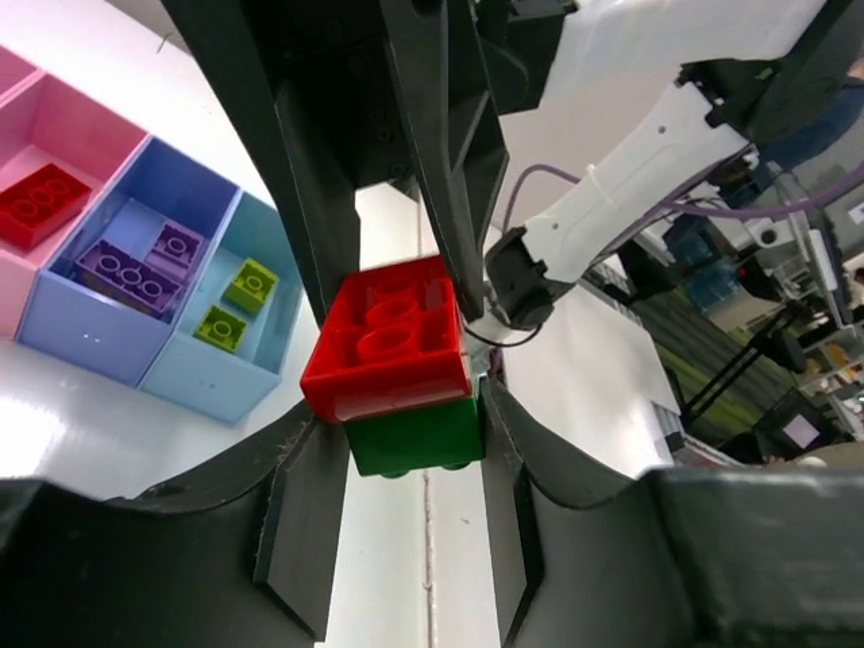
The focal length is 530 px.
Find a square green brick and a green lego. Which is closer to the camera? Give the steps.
Square green brick: at (436, 435), depth ≈ 12.2 cm
Green lego: at (250, 289), depth ≈ 44.6 cm
Comparison: 12.2 < 44.6
Closer: square green brick
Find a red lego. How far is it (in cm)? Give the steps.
Pixel: (388, 350)
Opposite edges: (312, 355), (459, 324)
Size in the image = √((459 − 312)² + (355 − 324)²) = 150 px
True size ≈ 3.1 cm
Distance = focal length × true size ÷ size in the image = 530 × 3.1 ÷ 150 = 11.0 cm
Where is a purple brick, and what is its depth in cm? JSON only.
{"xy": [110, 270], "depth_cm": 36.8}
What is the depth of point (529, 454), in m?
0.089
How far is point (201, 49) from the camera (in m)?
0.143
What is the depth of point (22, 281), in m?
0.291
